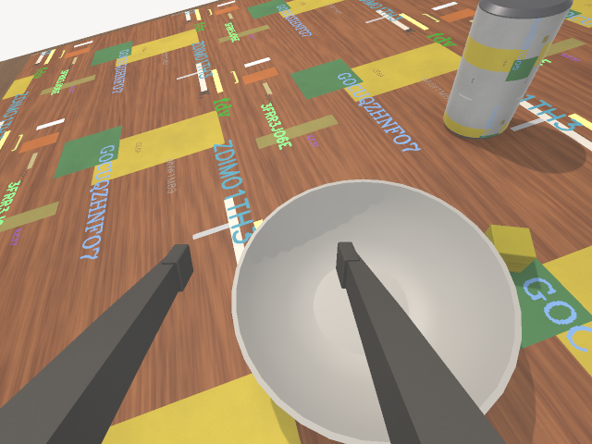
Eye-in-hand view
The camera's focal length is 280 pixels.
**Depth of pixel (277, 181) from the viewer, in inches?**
The depth is 12.6 inches.

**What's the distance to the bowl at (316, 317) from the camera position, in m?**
Maybe 0.220 metres.

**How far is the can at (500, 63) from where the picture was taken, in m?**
About 0.247 metres.

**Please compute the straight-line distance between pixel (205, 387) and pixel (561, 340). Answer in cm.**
Just about 25.0 centimetres.

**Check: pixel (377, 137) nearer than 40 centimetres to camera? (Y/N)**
Y

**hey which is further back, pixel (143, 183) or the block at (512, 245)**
It's pixel (143, 183).

